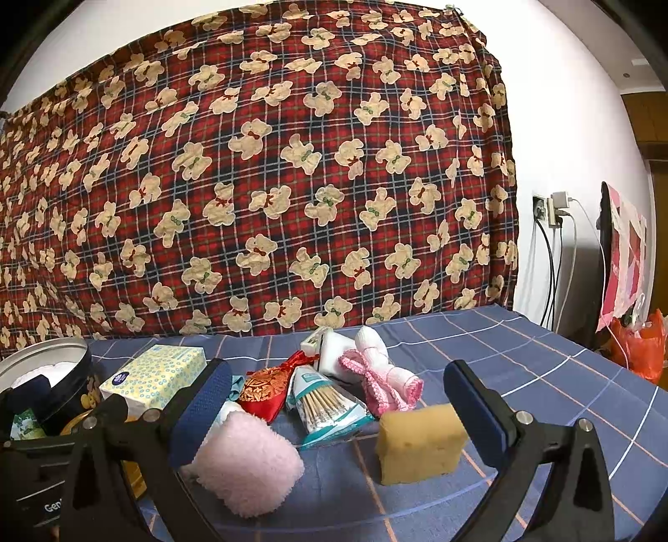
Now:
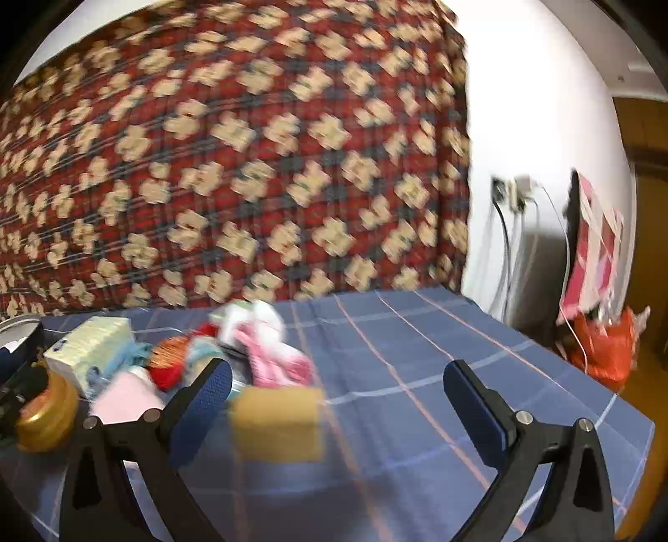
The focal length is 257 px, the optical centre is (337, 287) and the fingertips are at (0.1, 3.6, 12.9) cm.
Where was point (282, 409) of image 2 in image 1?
[432, 426]
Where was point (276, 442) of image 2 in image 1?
[423, 459]
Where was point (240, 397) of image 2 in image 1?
[385, 420]
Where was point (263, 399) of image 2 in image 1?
[409, 419]
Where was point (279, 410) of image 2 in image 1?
[429, 427]
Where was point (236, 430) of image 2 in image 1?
[389, 452]
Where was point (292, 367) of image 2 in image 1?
[411, 389]
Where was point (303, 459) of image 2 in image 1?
[438, 473]
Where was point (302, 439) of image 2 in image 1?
[451, 451]
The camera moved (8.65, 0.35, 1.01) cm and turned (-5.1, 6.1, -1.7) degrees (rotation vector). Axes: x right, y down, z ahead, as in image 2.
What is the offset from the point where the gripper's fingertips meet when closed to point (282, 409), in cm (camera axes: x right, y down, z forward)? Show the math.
Match in image 1: (432, 426)
Lens distortion: too large to triangulate
Depth ≈ 15.6 cm
Right of the camera ≈ -3.7 cm
Down from the camera ≈ 8.2 cm
Offset = (right, down, depth) − fingertips = (-3.7, 8.2, 15.6) − (0.1, 3.6, 12.9) = (-3.8, 4.6, 2.7) cm
Would closing now pinch that exact spot? no
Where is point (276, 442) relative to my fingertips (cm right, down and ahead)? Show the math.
Match in image 1: (423, 459)
Lens distortion: too large to triangulate
Depth ≈ 15.5 cm
Right of the camera ≈ -4.3 cm
Down from the camera ≈ 11.0 cm
Offset = (right, down, depth) − fingertips = (-4.3, 11.0, 15.5) − (0.1, 3.6, 12.9) = (-4.4, 7.4, 2.6) cm
Would closing now pinch that exact spot? no
